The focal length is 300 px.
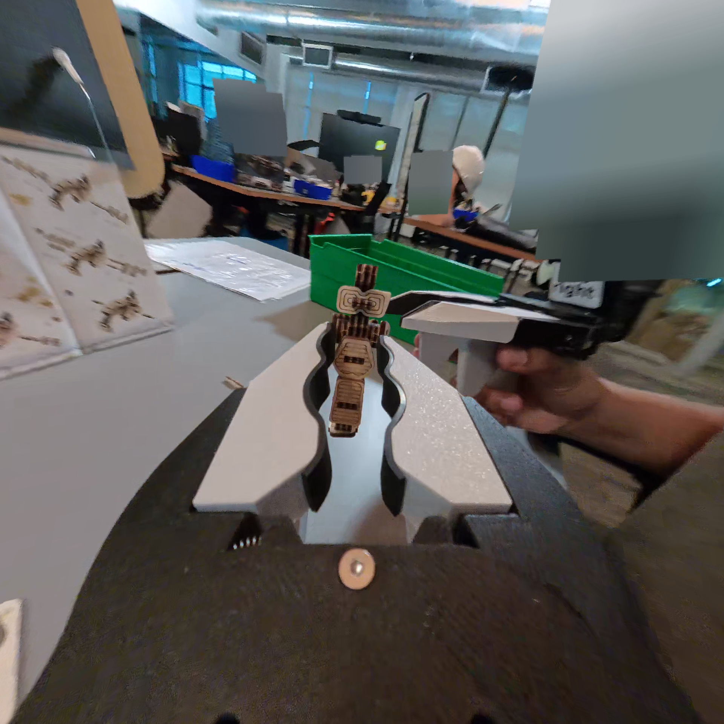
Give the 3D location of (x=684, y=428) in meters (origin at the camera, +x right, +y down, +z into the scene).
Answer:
(0.266, 0.055, 0.250)

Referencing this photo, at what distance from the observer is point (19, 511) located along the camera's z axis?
0.530ft

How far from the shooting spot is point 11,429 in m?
0.199

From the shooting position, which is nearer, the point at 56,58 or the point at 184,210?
the point at 56,58

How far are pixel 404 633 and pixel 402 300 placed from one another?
0.164 meters

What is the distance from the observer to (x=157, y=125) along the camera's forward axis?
3.378m

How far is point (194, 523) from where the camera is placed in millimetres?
60

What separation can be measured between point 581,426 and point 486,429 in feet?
0.730

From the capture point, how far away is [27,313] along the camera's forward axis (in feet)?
0.801

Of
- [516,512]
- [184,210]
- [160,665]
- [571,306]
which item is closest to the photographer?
[160,665]

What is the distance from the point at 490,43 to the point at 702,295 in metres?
3.989

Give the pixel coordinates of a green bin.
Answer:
(411, 270)

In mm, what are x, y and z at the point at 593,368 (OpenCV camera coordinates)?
(1966, 53, 2581)

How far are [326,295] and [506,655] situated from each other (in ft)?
1.583

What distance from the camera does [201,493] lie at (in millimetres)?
66

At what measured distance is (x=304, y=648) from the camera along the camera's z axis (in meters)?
0.042

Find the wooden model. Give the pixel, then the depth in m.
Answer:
[352, 360], 0.137 m

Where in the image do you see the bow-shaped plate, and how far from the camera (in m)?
(363, 299), 0.137 m

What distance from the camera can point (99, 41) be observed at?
0.300m

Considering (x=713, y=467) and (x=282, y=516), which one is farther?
(x=713, y=467)
